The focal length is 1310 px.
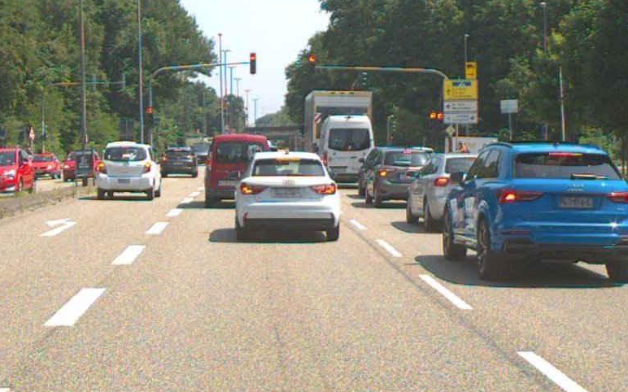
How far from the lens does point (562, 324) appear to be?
11.8 meters

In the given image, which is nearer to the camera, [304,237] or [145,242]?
[145,242]

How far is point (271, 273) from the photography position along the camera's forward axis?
16.3 m

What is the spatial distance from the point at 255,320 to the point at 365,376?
2.97 m

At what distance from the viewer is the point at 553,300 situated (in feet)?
45.1

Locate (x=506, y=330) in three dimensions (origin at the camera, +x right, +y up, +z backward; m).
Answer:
(1.64, -1.09, -11.32)

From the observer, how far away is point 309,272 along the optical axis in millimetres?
16504

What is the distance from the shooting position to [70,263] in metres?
17.3

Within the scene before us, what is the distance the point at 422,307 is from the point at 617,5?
118 feet

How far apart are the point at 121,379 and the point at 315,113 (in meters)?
48.5

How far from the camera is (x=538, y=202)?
15003mm

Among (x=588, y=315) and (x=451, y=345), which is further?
(x=588, y=315)

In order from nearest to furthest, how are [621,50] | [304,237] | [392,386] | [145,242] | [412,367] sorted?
[392,386], [412,367], [145,242], [304,237], [621,50]

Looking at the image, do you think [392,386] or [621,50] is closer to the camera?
[392,386]

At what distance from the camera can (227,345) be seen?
10.3 metres

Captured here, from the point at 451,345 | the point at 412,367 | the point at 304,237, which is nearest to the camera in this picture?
the point at 412,367

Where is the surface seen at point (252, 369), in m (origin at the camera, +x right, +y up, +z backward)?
(-0.43, -1.15, -9.12)

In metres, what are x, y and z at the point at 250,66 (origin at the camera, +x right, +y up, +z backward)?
(-3.70, 7.15, -75.54)

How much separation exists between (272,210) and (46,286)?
6.96 m

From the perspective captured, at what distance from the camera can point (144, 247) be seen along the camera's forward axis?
66.2 feet

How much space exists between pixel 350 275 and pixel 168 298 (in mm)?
3334

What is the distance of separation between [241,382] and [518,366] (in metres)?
2.13

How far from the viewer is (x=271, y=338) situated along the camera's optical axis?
10.8 m
